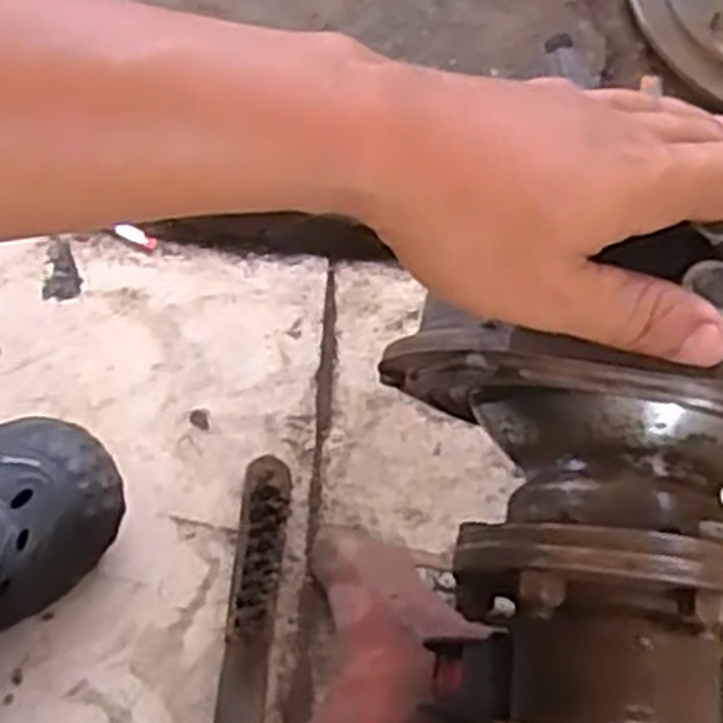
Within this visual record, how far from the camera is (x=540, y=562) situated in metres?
0.359

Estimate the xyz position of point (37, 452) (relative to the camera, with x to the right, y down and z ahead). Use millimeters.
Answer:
(-200, 55, 611)

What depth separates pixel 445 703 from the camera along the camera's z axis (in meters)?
0.478

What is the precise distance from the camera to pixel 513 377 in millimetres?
372

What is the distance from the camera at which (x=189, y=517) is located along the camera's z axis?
67.4 cm

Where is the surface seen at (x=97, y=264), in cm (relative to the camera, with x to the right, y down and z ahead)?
(-19.2, -7.1, 71.1)

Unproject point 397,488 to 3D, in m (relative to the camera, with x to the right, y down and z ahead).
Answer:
(0.023, 0.087, 0.701)

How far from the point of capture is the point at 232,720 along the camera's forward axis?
62.8 centimetres

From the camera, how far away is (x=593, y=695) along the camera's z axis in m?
0.362

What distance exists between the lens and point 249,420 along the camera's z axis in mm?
699

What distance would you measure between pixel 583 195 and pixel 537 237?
0.017 meters

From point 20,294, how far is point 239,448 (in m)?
0.191

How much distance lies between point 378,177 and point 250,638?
426 mm

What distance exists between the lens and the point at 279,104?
25.8 centimetres

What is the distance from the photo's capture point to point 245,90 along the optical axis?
25.7 centimetres

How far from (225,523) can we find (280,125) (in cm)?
45.7

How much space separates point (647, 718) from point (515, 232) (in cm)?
18.2

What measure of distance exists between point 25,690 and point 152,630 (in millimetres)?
84
